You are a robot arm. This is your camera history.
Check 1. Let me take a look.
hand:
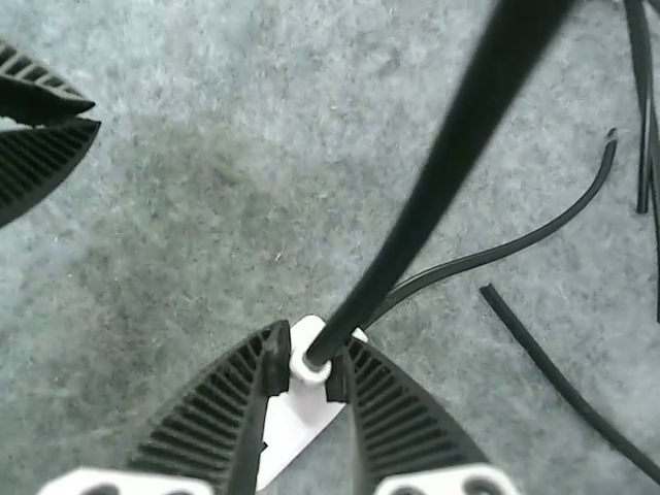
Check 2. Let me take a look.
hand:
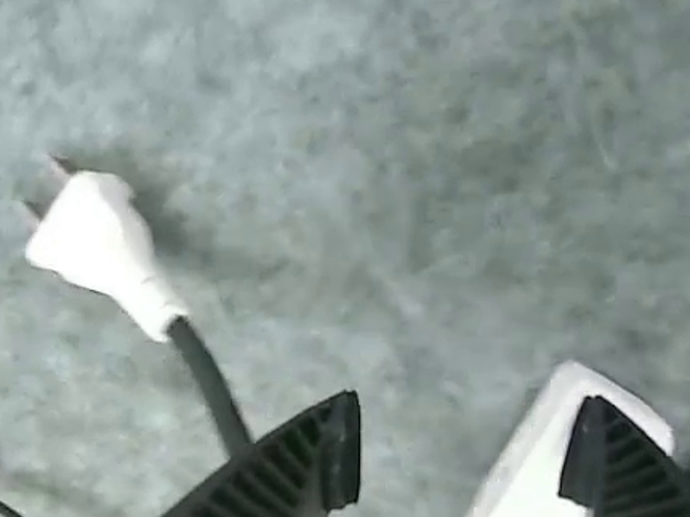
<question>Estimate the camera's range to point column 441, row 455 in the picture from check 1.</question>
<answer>8.2cm</answer>
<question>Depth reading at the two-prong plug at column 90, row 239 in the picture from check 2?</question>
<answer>15.9cm</answer>
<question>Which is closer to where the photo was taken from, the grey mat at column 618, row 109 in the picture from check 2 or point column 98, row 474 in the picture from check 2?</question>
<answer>The grey mat at column 618, row 109 in the picture from check 2</answer>
